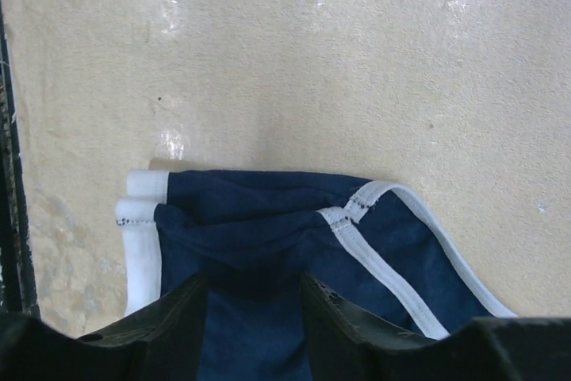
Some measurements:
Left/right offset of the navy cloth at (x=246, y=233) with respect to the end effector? Estimate: 0.3cm left.
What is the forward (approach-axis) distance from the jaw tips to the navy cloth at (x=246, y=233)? 1.2cm forward.
